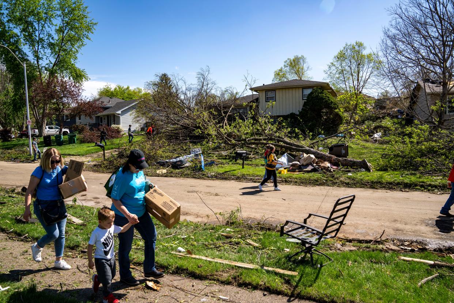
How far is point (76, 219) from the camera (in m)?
7.082
